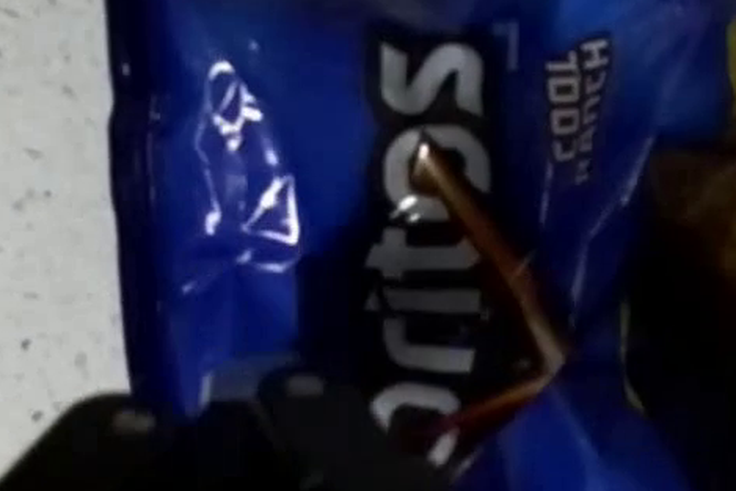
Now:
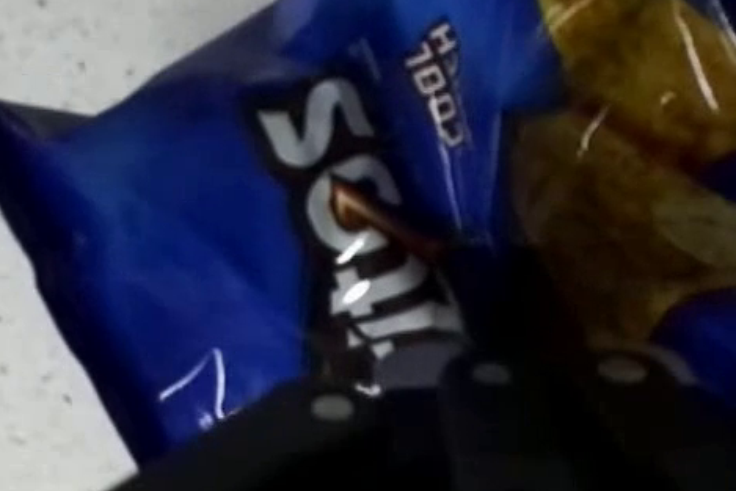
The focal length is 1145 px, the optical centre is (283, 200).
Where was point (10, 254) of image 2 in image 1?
out of view
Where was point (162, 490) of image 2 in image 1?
on the gripper
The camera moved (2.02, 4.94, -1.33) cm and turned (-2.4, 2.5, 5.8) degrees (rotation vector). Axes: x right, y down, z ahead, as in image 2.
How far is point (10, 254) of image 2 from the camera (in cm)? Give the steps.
Same point in image 1: out of view, so can't triangulate
Estimated depth ≈ 25.4 cm
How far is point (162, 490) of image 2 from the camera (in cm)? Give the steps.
Same point in image 1: it moves with the camera, so can't triangulate
Estimated depth ≈ 10.6 cm
